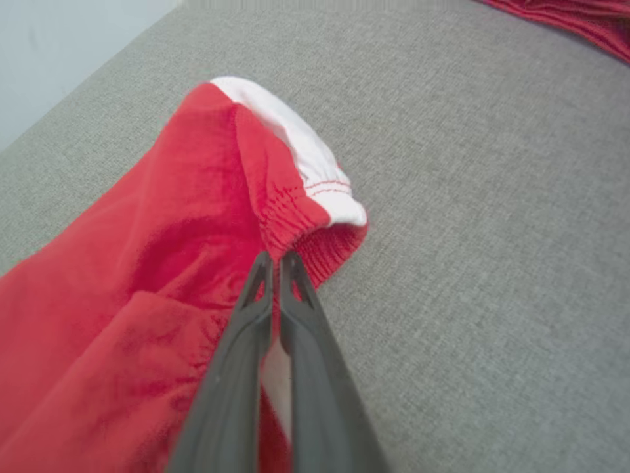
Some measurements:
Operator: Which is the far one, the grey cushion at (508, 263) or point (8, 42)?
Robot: Point (8, 42)
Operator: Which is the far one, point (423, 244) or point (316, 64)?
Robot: Point (316, 64)
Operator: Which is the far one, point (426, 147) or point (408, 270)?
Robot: Point (426, 147)
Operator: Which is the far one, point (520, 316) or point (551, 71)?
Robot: Point (551, 71)
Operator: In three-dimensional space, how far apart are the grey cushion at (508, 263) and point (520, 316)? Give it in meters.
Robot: 0.020 metres
